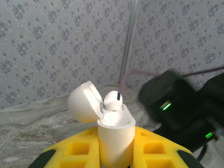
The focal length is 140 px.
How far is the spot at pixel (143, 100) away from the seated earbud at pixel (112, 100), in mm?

It's about 103 millimetres.

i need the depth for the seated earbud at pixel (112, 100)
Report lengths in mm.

Roughly 93 millimetres.

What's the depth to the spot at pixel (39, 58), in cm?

I'd estimate 58.1 centimetres.

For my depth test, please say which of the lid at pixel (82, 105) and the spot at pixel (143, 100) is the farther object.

That's the spot at pixel (143, 100).

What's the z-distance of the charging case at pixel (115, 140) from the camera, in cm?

The camera is 6.7 centimetres from the charging case at pixel (115, 140).

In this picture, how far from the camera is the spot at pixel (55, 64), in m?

Depth: 0.639 metres.

